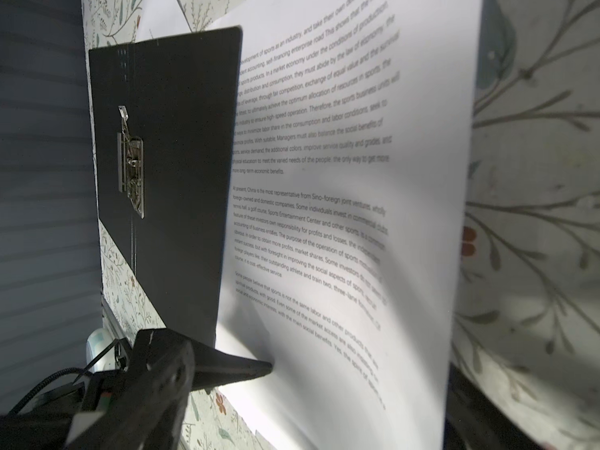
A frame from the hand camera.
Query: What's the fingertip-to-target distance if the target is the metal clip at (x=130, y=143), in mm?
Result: The gap is 384 mm.
